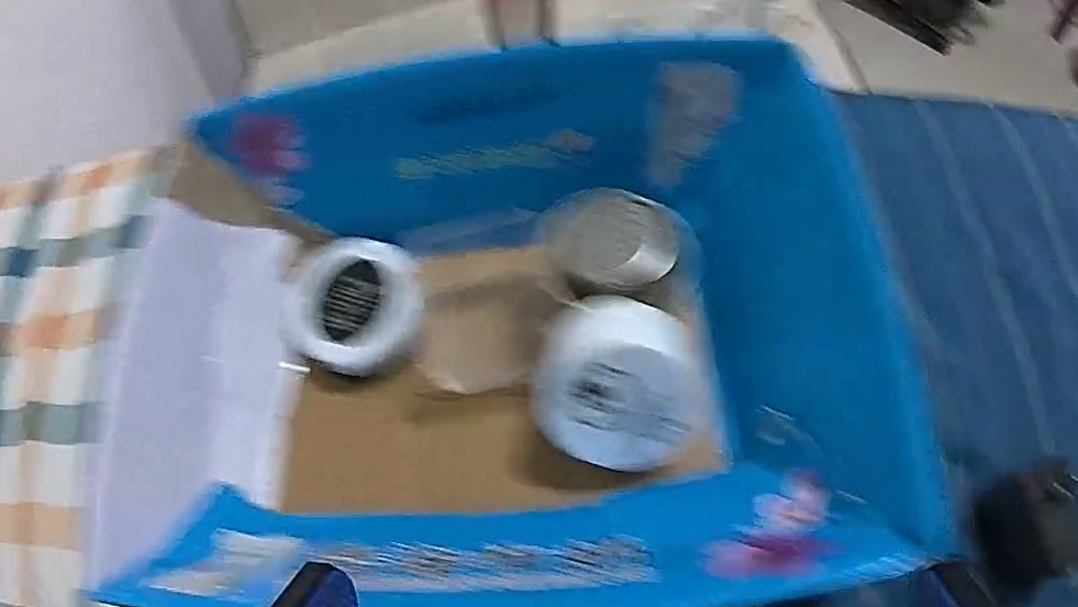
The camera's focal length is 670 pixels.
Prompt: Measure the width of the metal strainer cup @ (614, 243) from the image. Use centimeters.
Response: 7.1 cm

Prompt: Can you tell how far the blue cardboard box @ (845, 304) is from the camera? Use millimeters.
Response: 261 mm

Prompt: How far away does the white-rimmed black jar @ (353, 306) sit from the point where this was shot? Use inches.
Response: 13.0 in

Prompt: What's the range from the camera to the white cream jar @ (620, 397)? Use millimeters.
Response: 284 mm

